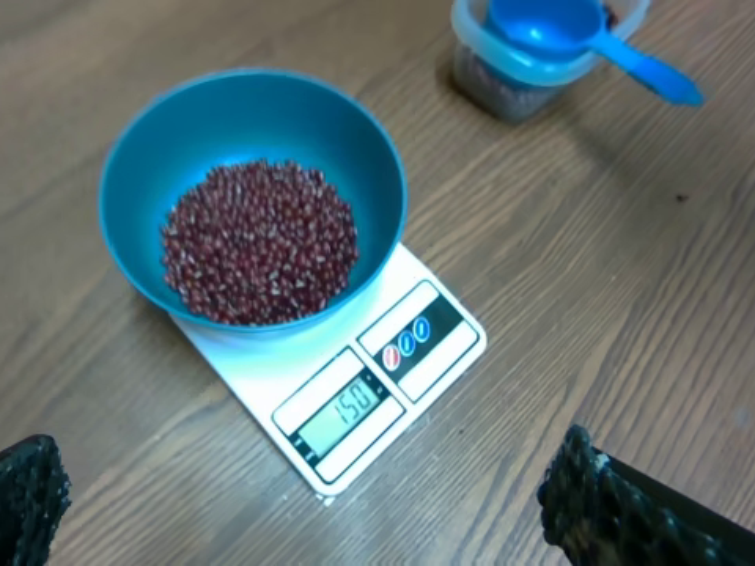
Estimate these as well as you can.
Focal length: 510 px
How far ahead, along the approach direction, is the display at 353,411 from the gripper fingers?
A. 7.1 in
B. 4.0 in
A.
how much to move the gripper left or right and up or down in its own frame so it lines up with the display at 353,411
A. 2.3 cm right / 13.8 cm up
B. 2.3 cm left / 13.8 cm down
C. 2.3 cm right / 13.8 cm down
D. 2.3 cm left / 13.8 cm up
C.
